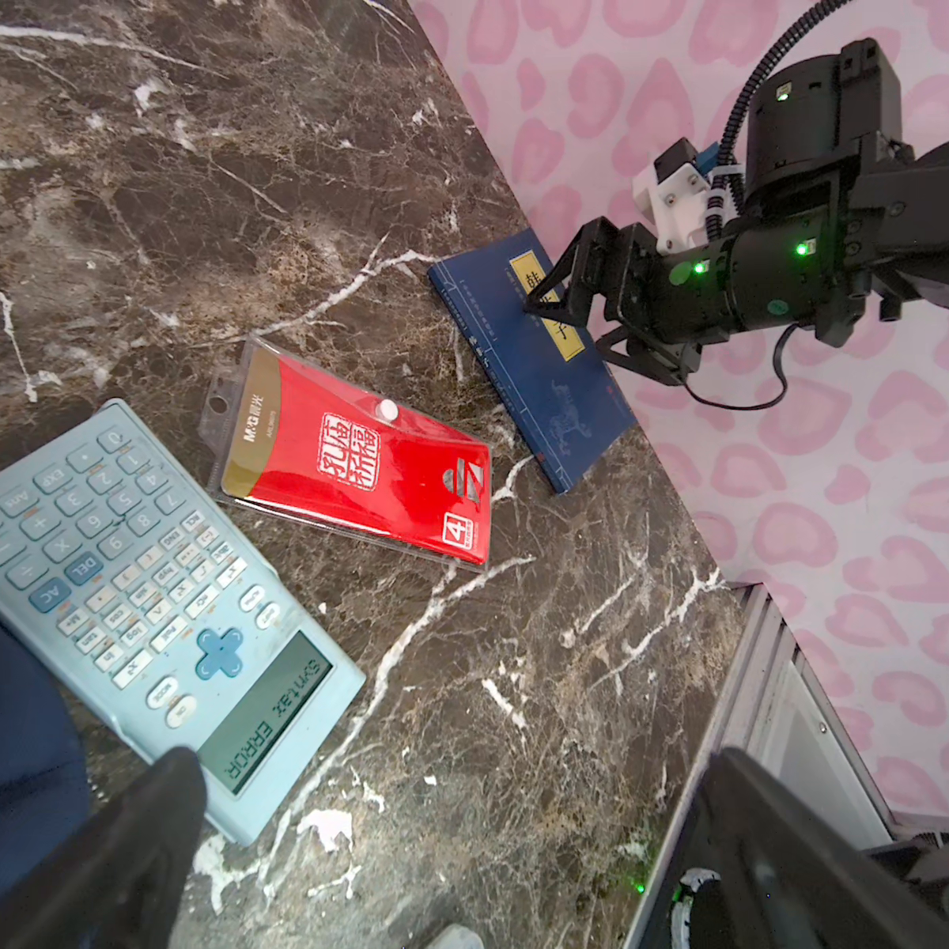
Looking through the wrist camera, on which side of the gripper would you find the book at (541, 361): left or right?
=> right
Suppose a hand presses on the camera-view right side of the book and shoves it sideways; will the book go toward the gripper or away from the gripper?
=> toward the gripper
